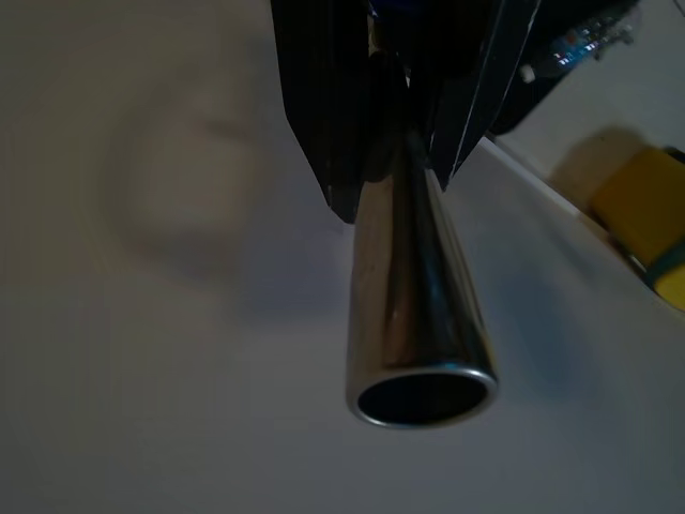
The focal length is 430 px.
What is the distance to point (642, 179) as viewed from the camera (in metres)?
0.797

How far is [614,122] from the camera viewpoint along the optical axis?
829 mm

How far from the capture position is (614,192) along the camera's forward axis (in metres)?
0.828
